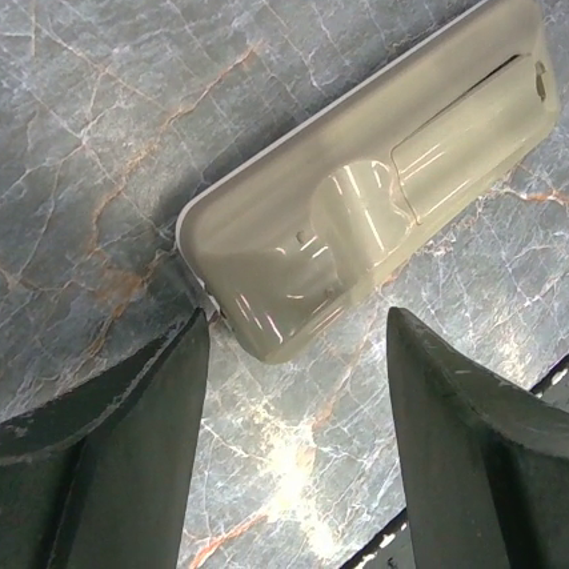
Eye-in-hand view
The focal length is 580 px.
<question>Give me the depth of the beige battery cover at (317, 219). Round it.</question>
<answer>around 14 cm</answer>
